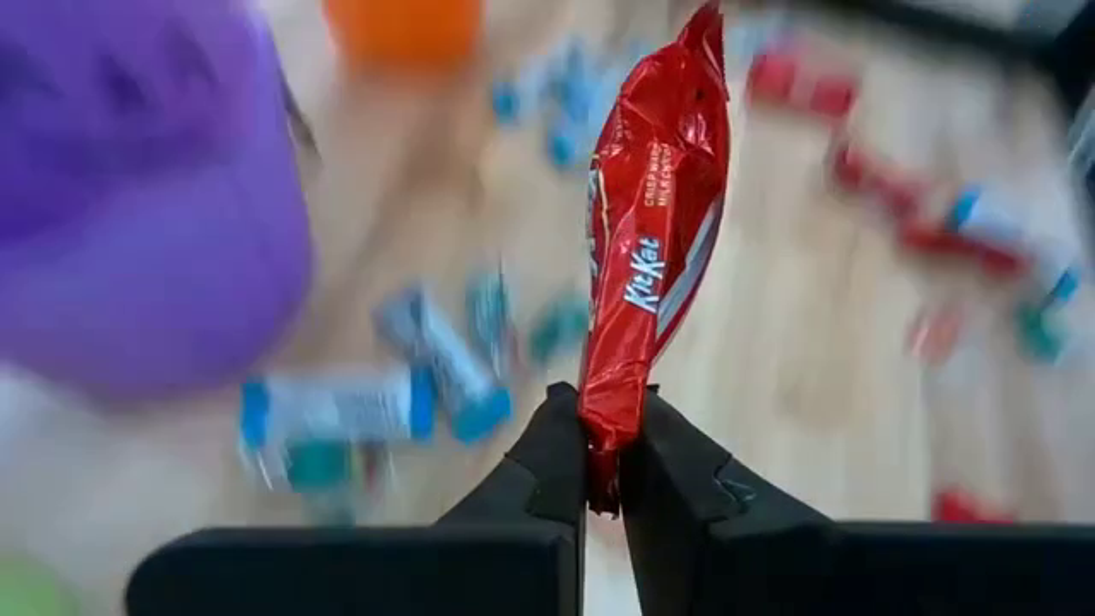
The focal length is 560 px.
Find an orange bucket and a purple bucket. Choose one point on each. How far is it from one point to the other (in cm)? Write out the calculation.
Orange bucket: pixel (416, 35), depth ≈ 38.6 cm
Purple bucket: pixel (158, 247), depth ≈ 18.1 cm
Gap in the image plane ≈ 17.7 cm
Depth gap = 38.6 - 18.1 = 20.5 cm
Total distance = sqrt(gap in the image plane^2 + depth gap^2) = sqrt(17.7^2 + 20.5^2) = 27.1 cm
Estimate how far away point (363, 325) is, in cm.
31.5
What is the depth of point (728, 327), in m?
0.343
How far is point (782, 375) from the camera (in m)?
0.330
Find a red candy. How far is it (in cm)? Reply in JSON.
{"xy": [662, 144], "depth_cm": 9.7}
